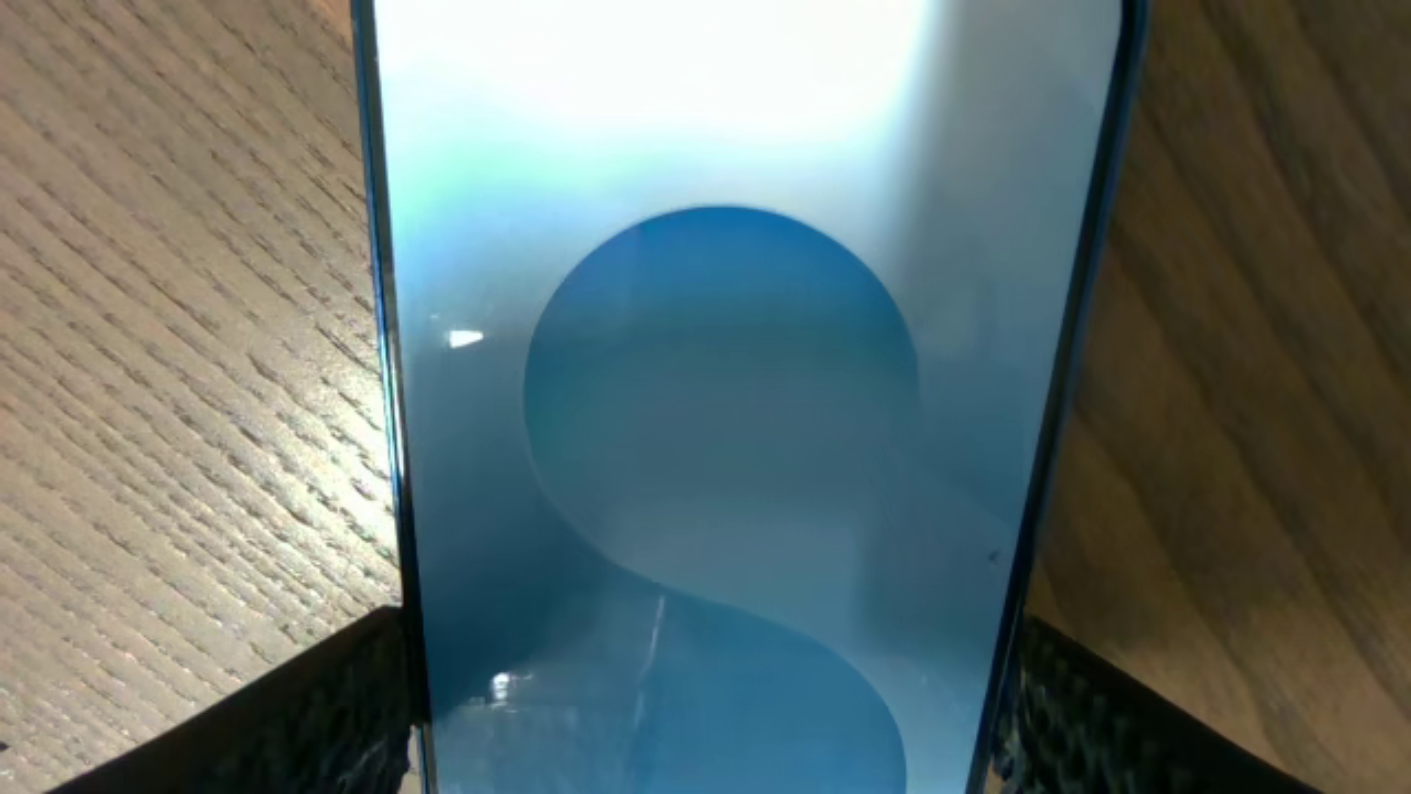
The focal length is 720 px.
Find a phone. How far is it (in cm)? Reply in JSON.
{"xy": [737, 208], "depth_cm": 7.5}
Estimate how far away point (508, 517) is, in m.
0.09
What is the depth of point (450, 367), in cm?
8.0
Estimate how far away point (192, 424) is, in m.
0.09
